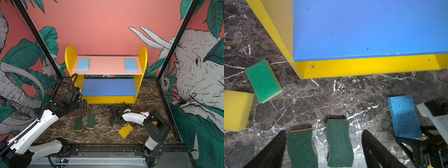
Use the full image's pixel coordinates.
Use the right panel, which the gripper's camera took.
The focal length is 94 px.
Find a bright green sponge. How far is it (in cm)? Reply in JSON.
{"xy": [263, 80], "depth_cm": 29.2}
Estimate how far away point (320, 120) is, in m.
0.294
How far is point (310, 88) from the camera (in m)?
0.314
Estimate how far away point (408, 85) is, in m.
0.334
